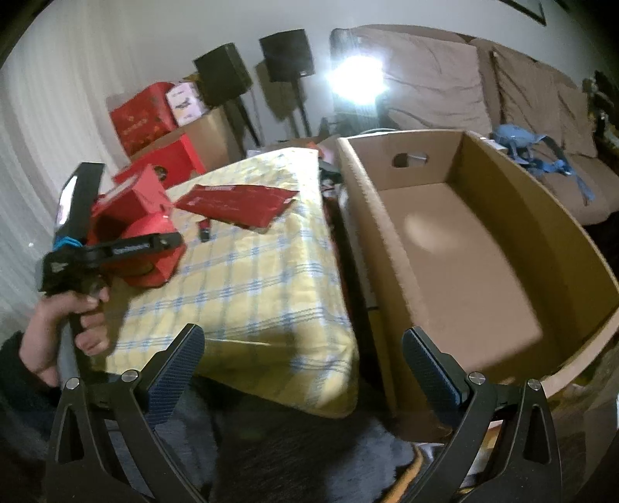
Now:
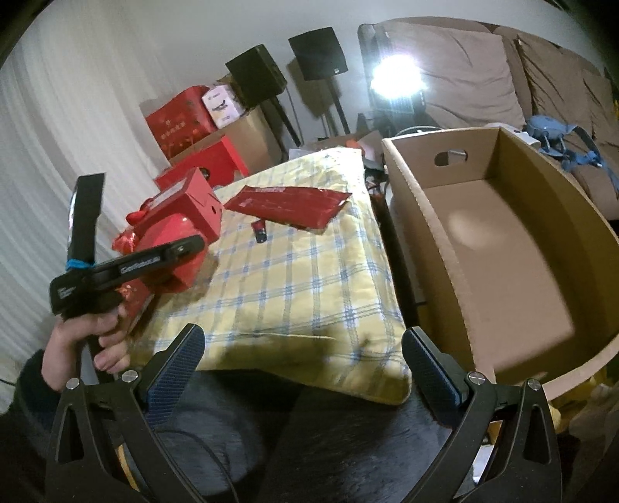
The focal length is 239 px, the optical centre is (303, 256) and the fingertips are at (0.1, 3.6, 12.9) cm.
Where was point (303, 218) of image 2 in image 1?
[247, 217]
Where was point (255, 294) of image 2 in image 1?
[194, 296]
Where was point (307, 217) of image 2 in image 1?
[251, 216]
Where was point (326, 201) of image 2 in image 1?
[272, 200]
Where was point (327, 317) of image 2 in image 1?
[263, 321]
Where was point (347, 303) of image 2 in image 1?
[285, 306]
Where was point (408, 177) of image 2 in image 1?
[359, 175]
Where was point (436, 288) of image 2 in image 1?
[386, 292]
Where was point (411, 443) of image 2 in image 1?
[360, 457]
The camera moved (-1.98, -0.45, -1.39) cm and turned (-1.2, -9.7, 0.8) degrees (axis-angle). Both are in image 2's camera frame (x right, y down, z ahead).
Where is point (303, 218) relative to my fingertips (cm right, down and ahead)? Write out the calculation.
In image 1: (247, 217)
Lens distortion: too large to triangulate
Depth by eye ≈ 29.1 cm
Right of the camera = (x - centre x) × depth / focal length = (303 - 303) × 29.1 / 239 = 0.0 cm
Down from the camera = (y - centre y) × depth / focal length = (218 - 256) × 29.1 / 239 = -4.6 cm
From the fingertips = (right, down, depth) - fingertips = (0.0, -4.6, 29.1) - (0.1, 3.6, 12.9) = (-0.1, -8.2, 16.2) cm
Would the fingertips close on that exact spot? no
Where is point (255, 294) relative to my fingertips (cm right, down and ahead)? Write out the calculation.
In image 1: (194, 296)
Lens distortion: too large to triangulate
Depth by eye ≈ 25.3 cm
Right of the camera = (x - centre x) × depth / focal length = (255 - 303) × 25.3 / 239 = -5.1 cm
Down from the camera = (y - centre y) × depth / focal length = (294 - 256) × 25.3 / 239 = 4.0 cm
From the fingertips = (right, down, depth) - fingertips = (-5.1, 4.0, 25.3) - (0.1, 3.6, 12.9) = (-5.2, 0.4, 12.4) cm
Would the fingertips close on that exact spot? no
